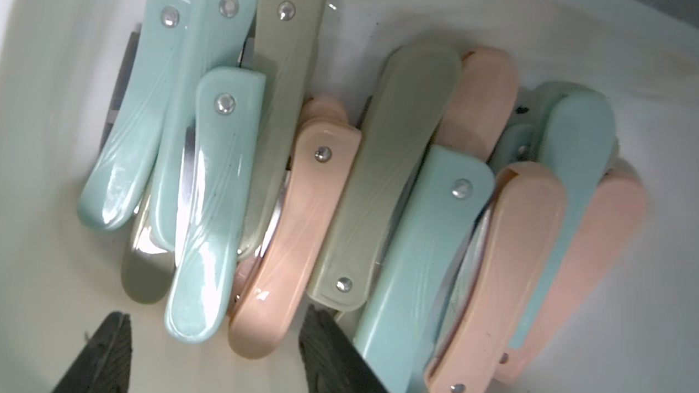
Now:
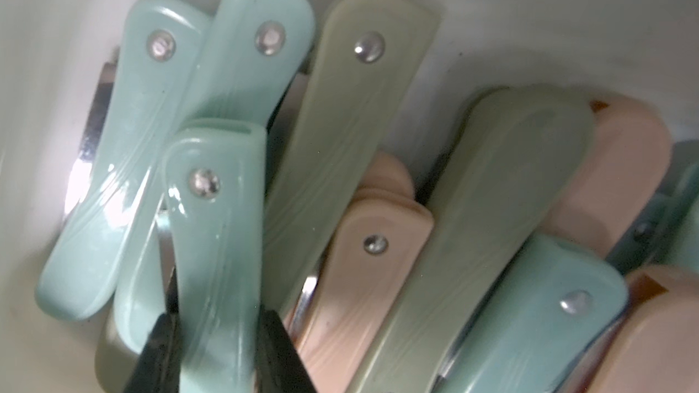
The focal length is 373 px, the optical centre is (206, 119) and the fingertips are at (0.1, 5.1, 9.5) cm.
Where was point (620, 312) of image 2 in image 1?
[492, 195]
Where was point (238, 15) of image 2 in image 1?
out of view
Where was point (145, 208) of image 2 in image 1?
[163, 135]
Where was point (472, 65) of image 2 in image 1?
[385, 31]
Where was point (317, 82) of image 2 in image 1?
[258, 34]
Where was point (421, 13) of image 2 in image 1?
out of view
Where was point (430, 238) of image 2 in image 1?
[360, 147]
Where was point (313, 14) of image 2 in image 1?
out of view
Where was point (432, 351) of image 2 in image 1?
[369, 241]
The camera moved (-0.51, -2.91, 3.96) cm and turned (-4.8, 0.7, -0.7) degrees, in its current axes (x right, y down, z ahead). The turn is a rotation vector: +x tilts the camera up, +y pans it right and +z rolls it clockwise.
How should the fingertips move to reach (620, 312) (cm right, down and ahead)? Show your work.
Same point in image 1: (492, 195)
Lens distortion: small
With the camera's turn undone = (492, 195) rotated by (4.8, -0.7, 0.7) degrees = (480, 166)
Shift in y = 166 - 312 = -146 px
Pixels from centre = 166 - 119 = 47 px
Depth = (focal length * move down - pixels from centre * move ahead) / shift = (373 * (-2.91) - 47 * 3.96) / (-146) = (-1085.43 - 186.12) / (-146) = -1271.55 / (-146) = 8.7 cm
Right of the camera ≈ 9.7 cm
Down from the camera ≈ 4.3 cm
Offset = (right, down, depth) - fingertips = (9.7, 4.3, 8.7) - (0.1, 5.1, 9.5) = (9.6, -0.8, -0.8) cm
Between the fingers? no
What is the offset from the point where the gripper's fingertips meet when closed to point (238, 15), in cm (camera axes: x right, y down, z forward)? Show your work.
Same point in image 1: out of view, so can't triangulate
Depth by eye ≈ 7.8 cm
Right of the camera ≈ 0.7 cm
Down from the camera ≈ -2.0 cm
Offset = (right, down, depth) - fingertips = (0.7, -2.0, 7.8) - (0.1, 5.1, 9.5) = (0.6, -7.1, -1.7) cm
Between the fingers? no
